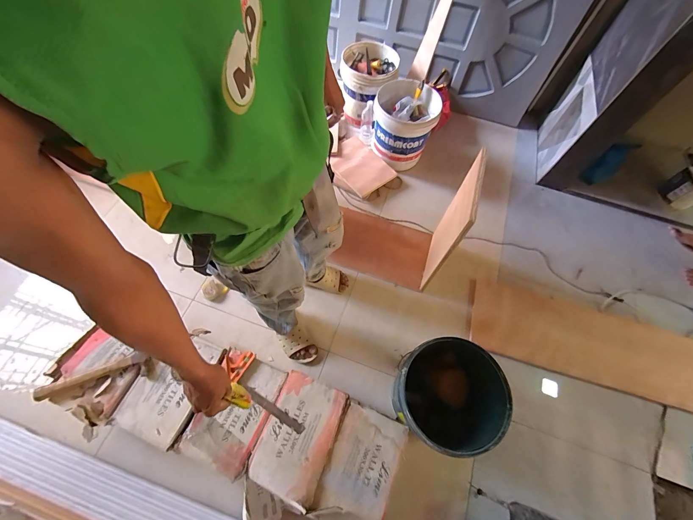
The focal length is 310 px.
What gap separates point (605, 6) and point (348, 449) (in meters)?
2.186

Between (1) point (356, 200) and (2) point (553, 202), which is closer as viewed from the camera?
(1) point (356, 200)

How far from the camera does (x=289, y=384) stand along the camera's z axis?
3.252 feet

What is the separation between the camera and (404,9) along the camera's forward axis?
62.73 inches

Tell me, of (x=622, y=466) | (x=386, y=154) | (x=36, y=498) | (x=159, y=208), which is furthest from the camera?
(x=386, y=154)

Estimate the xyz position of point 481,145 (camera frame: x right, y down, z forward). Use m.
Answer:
(0.770, -0.654, 1.739)

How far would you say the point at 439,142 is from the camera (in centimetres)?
181.6

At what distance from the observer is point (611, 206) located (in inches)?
62.16

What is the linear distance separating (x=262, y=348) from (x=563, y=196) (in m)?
1.694

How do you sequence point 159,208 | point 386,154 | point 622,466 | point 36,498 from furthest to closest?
point 386,154, point 622,466, point 36,498, point 159,208

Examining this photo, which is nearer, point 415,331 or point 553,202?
point 415,331

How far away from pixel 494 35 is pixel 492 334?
1.522 metres

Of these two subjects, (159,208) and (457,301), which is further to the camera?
(457,301)

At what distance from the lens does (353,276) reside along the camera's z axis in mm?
1343

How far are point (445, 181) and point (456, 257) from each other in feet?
1.965

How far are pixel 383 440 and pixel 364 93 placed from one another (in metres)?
1.489

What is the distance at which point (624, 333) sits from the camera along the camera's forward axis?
1212mm

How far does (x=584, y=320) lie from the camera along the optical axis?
1275 millimetres

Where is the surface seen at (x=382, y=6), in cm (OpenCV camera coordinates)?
(18.9, -134.0, 161.8)

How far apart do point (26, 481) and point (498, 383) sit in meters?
1.353

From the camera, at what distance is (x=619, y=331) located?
1.220 metres

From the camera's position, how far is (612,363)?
3.905 ft

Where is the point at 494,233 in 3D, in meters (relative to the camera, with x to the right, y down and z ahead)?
(0.750, -0.136, 1.543)
